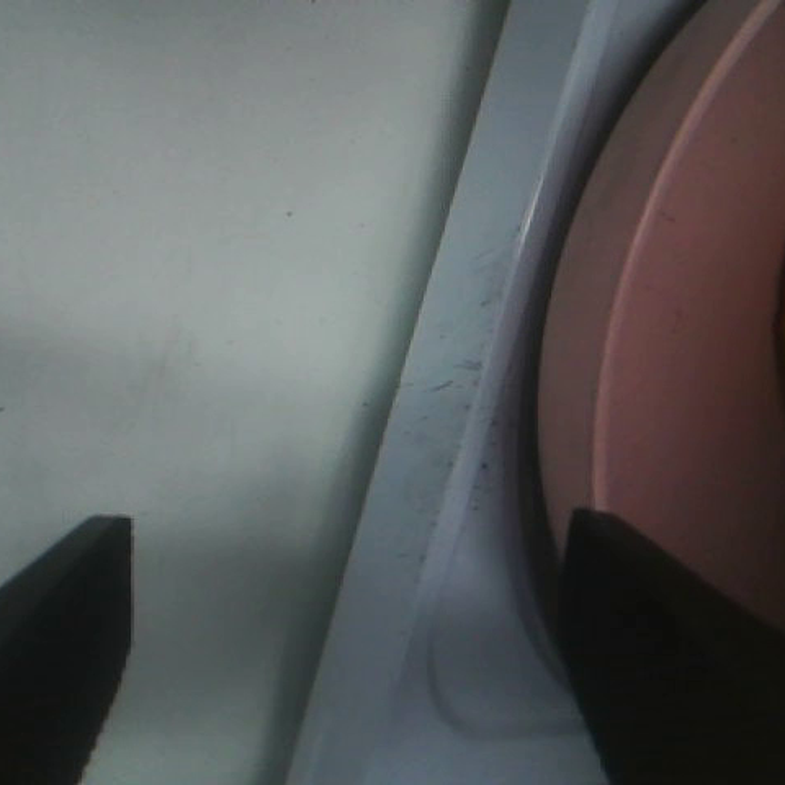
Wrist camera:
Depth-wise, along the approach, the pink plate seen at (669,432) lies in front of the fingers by 8.9 cm.
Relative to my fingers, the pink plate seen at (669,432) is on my right.
